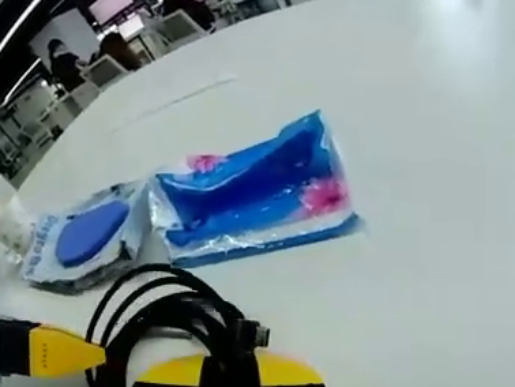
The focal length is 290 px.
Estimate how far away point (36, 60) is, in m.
4.164
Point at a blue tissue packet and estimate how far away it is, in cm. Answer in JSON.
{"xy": [270, 196], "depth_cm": 19.2}
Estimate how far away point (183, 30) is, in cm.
216.0
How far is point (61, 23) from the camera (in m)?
3.835
